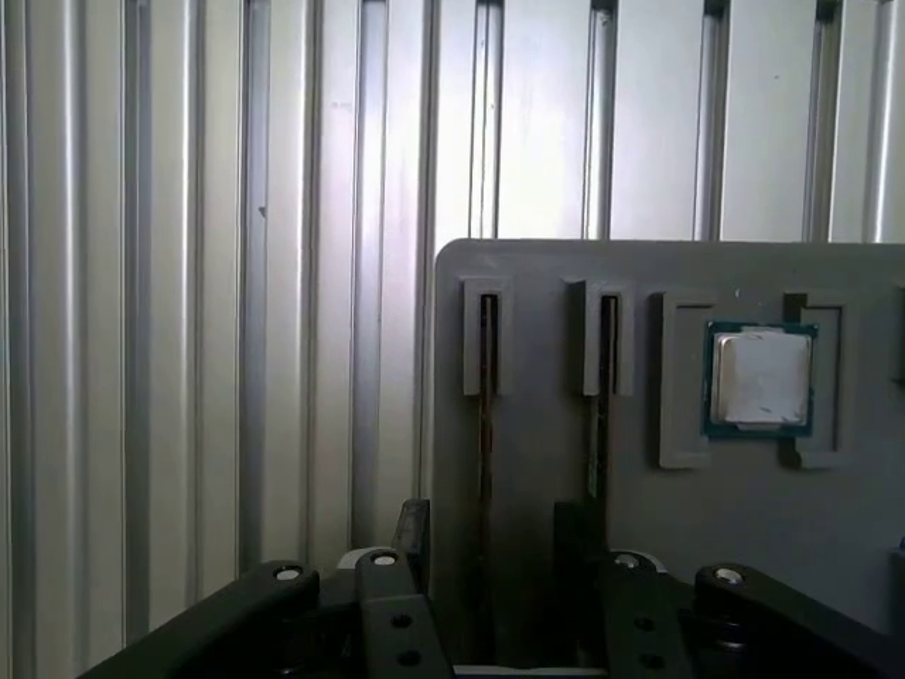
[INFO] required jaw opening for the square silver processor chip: 3.2 cm.
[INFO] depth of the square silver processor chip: 17.8 cm.
